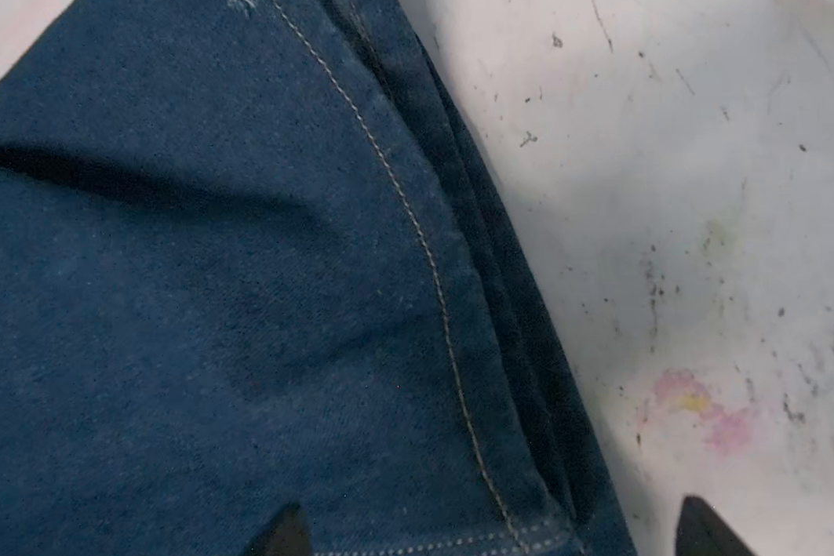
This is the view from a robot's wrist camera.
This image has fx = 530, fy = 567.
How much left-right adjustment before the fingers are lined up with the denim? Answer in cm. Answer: Left by 10.1 centimeters
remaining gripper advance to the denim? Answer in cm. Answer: About 6.9 centimeters
